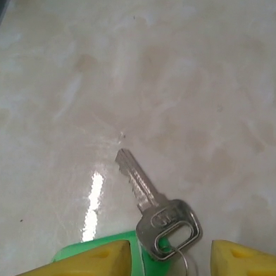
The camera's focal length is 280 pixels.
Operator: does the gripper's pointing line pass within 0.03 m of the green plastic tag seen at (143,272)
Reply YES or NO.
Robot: YES
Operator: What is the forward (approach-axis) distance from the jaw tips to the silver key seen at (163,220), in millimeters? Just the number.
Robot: 22
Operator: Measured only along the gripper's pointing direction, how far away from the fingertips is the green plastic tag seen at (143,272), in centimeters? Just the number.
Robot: 0.7
